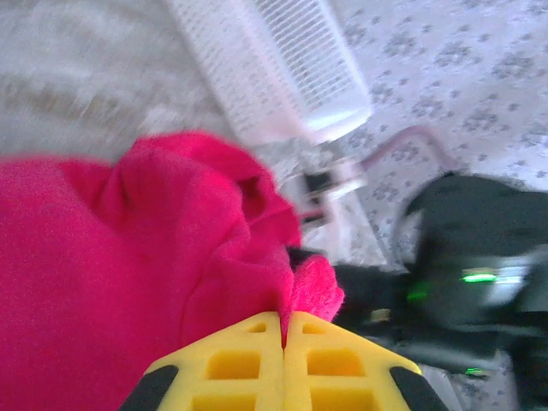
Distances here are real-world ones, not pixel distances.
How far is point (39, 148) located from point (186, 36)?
The 3D distance between point (39, 148) and point (186, 36) comes to 23.6 centimeters.

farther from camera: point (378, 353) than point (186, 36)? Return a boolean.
False

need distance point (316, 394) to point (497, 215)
distance from point (316, 394) to point (497, 215) is roughly 13.6 centimeters

